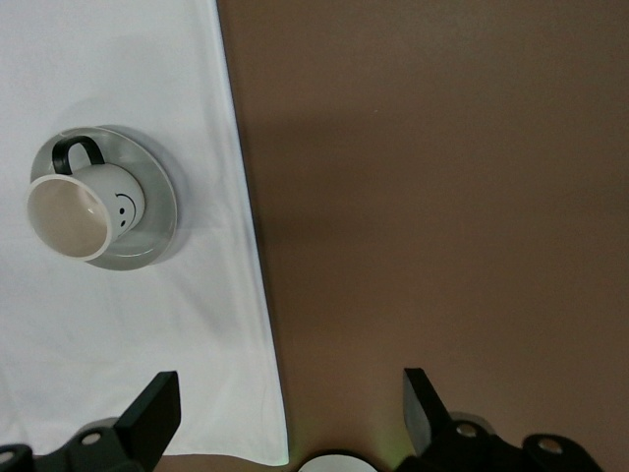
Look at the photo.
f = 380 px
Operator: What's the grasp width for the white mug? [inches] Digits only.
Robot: 4.4
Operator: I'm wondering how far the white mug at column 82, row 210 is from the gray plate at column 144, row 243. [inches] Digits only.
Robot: 3.4
